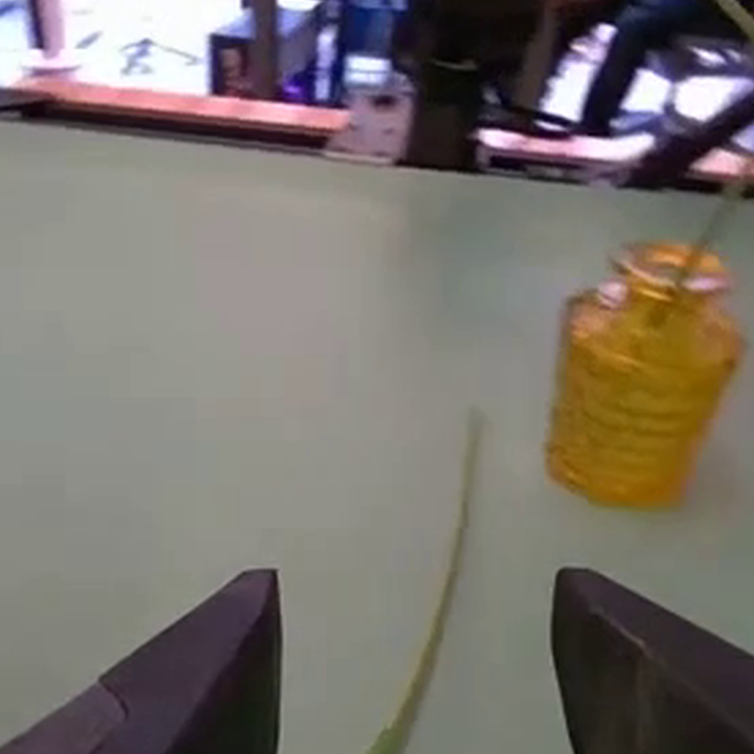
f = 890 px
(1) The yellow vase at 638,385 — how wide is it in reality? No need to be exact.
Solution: 6 centimetres
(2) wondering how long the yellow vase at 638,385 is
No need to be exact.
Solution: 11 centimetres
